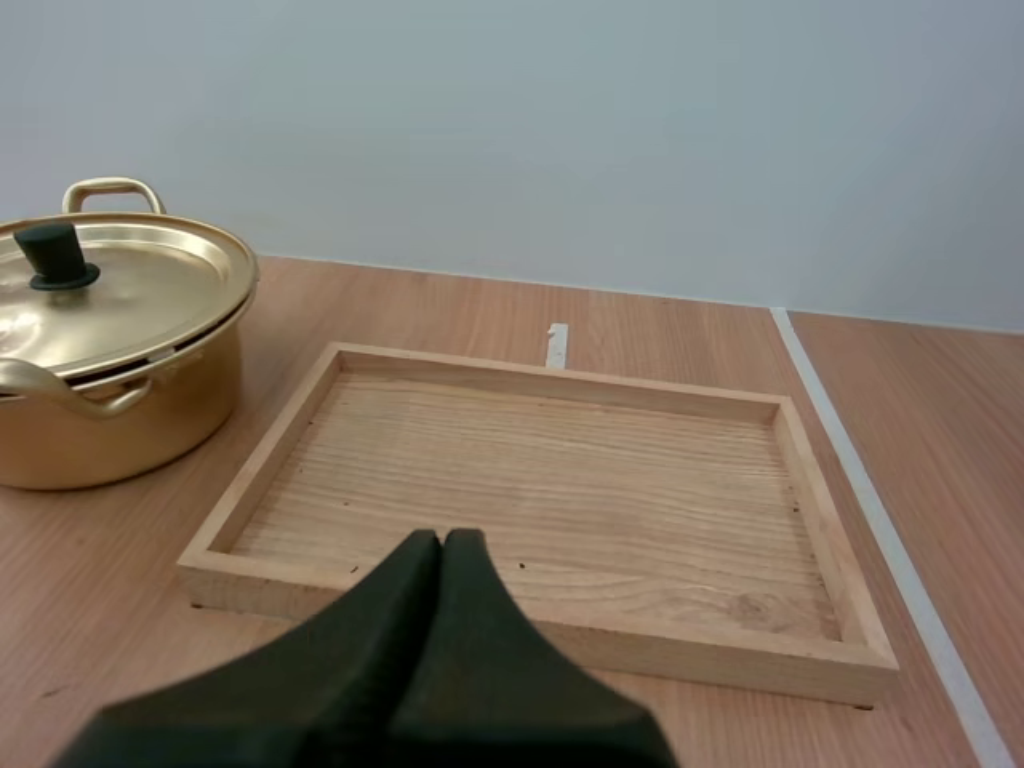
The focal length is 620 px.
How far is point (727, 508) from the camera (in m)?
0.288
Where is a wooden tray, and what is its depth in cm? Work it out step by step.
Position in the image: (660, 520)
Edges: (243, 468), (853, 555)
Size in the image = √((853 − 243)² + (555 − 468)²) = 616 px
Actual size ≈ 25.8 cm
Distance from the camera = focal length × actual size / size in the image = 620 × 25.8 / 616 = 26.0 cm
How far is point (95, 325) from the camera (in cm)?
26.3
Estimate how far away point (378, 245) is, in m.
0.479
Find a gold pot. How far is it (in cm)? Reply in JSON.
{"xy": [122, 311], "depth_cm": 27.3}
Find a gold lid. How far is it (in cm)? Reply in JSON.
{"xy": [176, 276], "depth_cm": 31.1}
